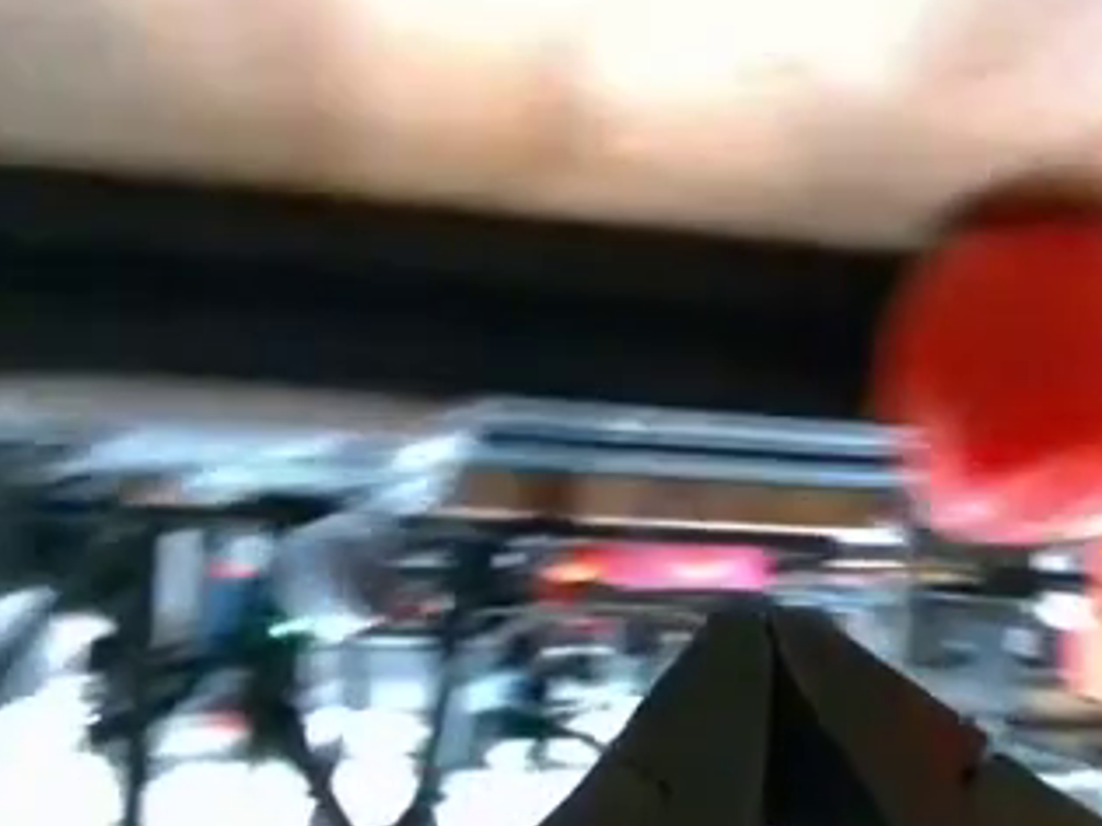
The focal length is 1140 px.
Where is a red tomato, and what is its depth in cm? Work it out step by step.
Position in the image: (1065, 358)
Opposite edges: (1065, 208), (1065, 537)
Size in pixels = 537 - 208 = 329 px
Actual size ≈ 3.4 cm
Distance = focal length × actual size / size in pixels = 1140 × 3.4 / 329 = 11.8 cm
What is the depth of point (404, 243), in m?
0.122
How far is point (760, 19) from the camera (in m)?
0.080
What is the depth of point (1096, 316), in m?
0.111
